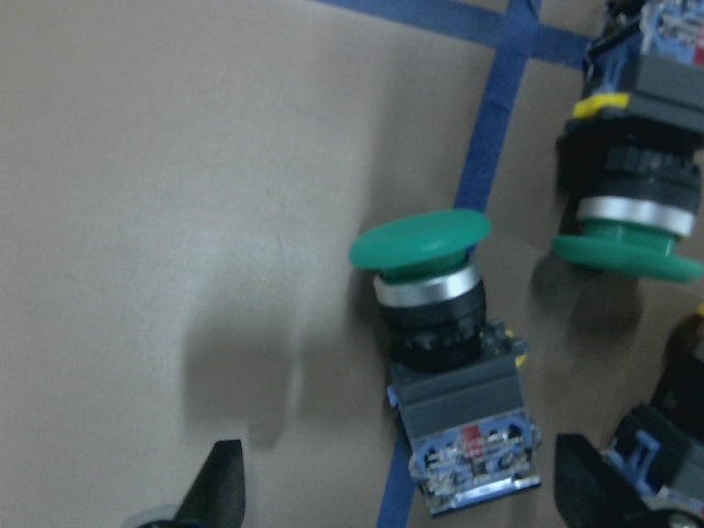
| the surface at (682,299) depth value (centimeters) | 16.5 |
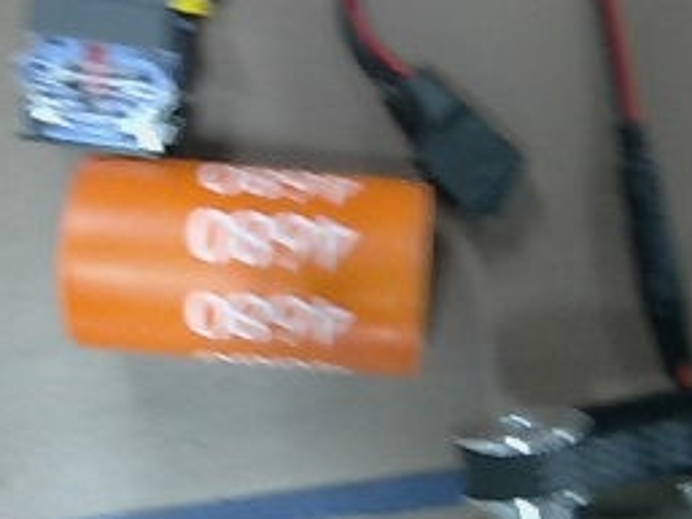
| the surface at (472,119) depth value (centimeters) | 30.1 |
